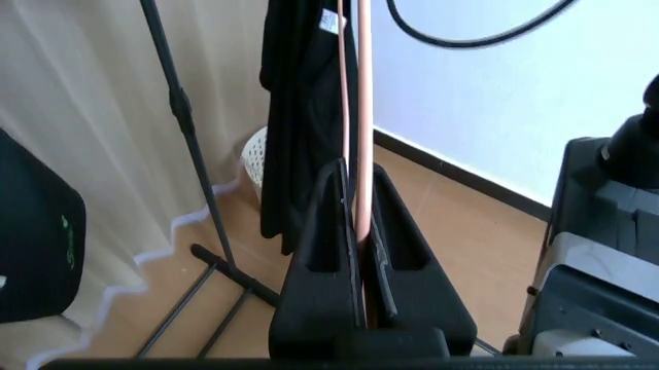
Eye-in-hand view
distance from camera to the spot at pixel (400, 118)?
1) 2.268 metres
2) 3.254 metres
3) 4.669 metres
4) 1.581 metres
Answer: 4
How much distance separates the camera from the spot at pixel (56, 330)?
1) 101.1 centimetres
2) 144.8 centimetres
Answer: 1
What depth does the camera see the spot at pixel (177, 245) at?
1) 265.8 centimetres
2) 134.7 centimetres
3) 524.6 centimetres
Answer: 2
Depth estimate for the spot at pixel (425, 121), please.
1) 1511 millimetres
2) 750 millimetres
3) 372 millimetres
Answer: 1
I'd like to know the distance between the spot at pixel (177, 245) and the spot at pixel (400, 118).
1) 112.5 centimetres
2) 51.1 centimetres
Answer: 1
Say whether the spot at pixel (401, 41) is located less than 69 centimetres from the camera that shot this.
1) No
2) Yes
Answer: 1
